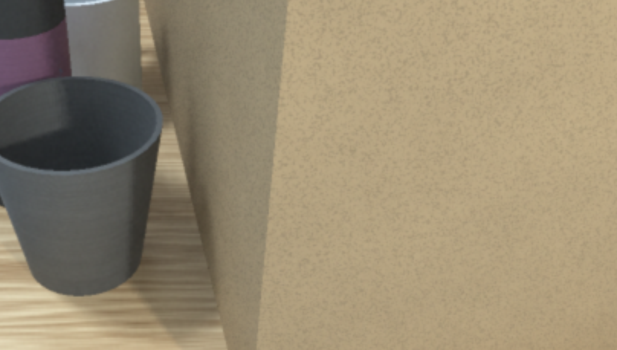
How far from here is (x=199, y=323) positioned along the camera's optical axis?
1.289 feet

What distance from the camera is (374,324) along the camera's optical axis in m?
0.317

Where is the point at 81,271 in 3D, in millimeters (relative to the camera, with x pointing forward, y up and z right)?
(384, -50, -118)

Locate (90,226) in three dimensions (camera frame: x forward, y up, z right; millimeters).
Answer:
(363, -25, -107)

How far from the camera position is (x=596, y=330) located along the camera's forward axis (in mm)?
365

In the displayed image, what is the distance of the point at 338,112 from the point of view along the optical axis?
9.66 inches

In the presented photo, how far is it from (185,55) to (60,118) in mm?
83

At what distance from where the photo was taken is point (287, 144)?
24.8 centimetres

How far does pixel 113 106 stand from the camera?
16.08 inches

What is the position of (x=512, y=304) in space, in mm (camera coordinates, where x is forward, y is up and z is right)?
(334, -57, 89)

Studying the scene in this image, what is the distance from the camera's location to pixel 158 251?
17.06 inches

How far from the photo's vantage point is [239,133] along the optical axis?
30.4 cm

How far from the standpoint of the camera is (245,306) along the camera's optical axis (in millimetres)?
323
